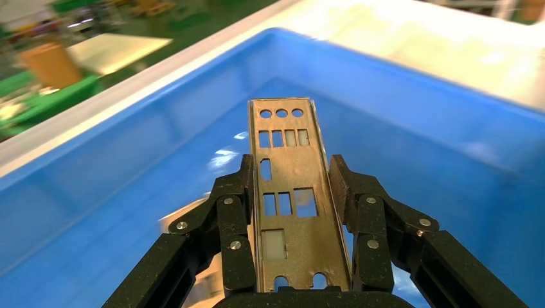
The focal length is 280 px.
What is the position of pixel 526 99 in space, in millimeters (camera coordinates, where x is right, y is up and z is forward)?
(357, 82, 391)

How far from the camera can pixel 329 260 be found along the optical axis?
13.6 centimetres

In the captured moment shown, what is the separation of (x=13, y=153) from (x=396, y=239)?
416 millimetres

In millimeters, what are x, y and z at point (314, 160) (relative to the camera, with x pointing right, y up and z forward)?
(25, -2, 172)

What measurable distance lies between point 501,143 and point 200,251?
0.326 m

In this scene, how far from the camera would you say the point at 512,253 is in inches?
8.51

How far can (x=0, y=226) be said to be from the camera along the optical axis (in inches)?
9.34

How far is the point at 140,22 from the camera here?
3.407m

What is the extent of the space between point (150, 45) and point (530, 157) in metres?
2.358

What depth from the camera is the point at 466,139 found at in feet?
1.021

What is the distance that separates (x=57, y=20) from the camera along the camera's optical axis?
8.849ft

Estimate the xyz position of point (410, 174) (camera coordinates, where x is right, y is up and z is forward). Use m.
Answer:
(0.153, -0.019, 0.311)

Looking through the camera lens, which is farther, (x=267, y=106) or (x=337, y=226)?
(x=267, y=106)

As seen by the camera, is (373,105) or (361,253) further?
(373,105)

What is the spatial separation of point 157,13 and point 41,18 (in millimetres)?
1215

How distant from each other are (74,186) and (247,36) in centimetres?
41.1

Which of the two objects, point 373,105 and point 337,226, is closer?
point 337,226

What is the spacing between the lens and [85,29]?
2881mm

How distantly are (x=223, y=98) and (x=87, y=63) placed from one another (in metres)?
2.142

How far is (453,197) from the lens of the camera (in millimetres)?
282

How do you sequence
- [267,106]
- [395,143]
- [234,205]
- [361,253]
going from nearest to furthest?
[361,253]
[234,205]
[267,106]
[395,143]

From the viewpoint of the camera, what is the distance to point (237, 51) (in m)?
0.375

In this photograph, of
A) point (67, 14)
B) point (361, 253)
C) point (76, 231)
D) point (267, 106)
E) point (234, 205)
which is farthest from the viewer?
point (67, 14)
